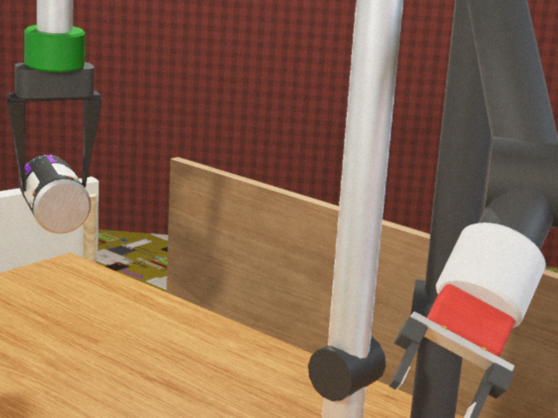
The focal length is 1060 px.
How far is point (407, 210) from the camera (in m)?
4.21
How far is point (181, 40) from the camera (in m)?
4.07
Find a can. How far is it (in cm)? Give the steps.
Location: (55, 195)
Opposite edges: (30, 210), (77, 178)
Span in pixels = √((77 - 30)² + (210 - 178)²) = 57 px
Physical span ≈ 7.1 cm
Distance from the camera = focal length × physical span / span in pixels = 1060 × 7.1 / 57 = 132.0 cm
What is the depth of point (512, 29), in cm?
95.6
